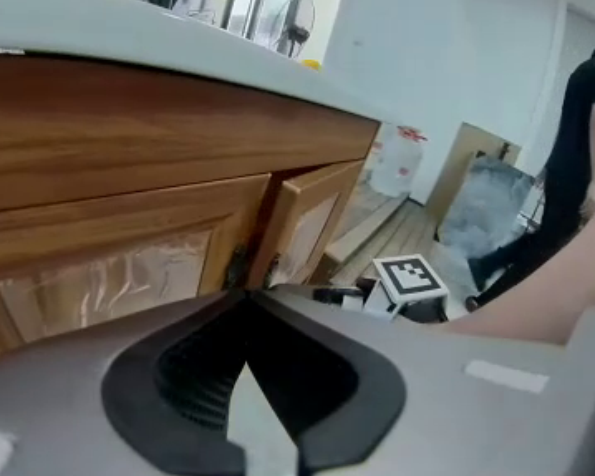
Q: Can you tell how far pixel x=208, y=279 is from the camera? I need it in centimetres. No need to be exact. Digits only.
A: 25
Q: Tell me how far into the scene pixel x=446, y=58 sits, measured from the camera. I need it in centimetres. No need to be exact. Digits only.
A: 192
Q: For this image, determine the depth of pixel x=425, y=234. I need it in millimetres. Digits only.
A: 1845
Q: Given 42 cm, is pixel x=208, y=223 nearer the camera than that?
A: yes
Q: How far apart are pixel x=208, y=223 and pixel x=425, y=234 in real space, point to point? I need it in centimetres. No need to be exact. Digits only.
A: 194
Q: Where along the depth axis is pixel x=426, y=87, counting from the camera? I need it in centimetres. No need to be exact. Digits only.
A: 212
